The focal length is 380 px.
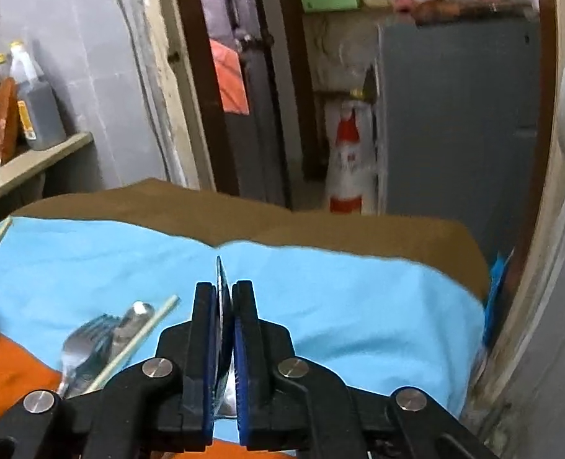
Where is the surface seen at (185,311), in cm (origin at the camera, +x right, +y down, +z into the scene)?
(-6.6, 5.8, 25.8)

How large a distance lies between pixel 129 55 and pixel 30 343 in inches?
22.65

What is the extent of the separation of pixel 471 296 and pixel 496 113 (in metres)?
0.781

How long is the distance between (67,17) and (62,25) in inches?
1.05

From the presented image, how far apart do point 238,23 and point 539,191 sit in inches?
42.55

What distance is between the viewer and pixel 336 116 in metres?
1.872

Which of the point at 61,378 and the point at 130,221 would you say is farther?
the point at 130,221

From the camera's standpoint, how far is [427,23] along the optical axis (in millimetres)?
778

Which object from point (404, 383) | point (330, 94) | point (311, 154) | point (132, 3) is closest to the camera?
point (404, 383)

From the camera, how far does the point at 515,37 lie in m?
0.711

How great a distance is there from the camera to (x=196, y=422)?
0.213ft

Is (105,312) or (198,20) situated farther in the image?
(198,20)

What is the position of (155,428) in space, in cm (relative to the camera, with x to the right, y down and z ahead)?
(-2.2, 3.9, 6.3)

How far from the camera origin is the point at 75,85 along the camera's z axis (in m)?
0.692

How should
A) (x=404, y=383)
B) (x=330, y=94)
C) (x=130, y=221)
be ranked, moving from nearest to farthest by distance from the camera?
(x=404, y=383) < (x=130, y=221) < (x=330, y=94)

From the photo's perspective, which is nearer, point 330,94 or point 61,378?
point 61,378

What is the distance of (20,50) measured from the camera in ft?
1.989

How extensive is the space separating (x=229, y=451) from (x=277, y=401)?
0.447 feet

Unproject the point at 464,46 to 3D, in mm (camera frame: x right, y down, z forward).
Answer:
(452, -412, 757)

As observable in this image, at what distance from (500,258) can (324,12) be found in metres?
1.317

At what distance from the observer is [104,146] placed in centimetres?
76.1

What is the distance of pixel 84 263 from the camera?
0.300m

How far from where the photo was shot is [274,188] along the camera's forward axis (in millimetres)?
1477
